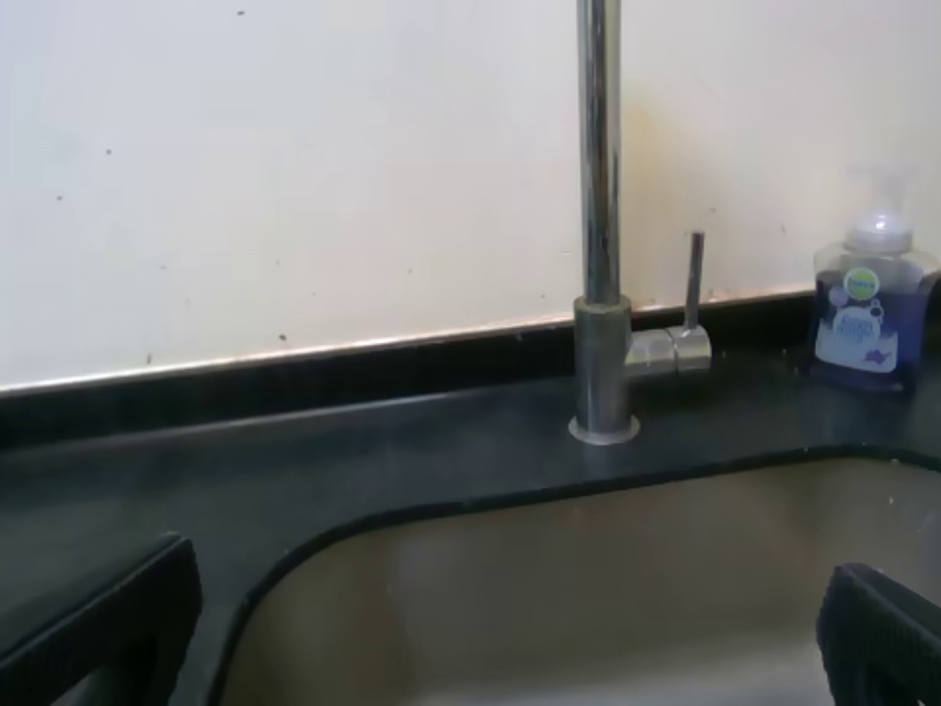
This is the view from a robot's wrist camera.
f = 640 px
Q: lateral offset of the faucet from the gripper fingers (cm)? Round it.
A: 7 centimeters right.
Q: Estimate how far from the lens the faucet is. Report lengths in cm. Round it.
A: Approx. 42 centimeters.
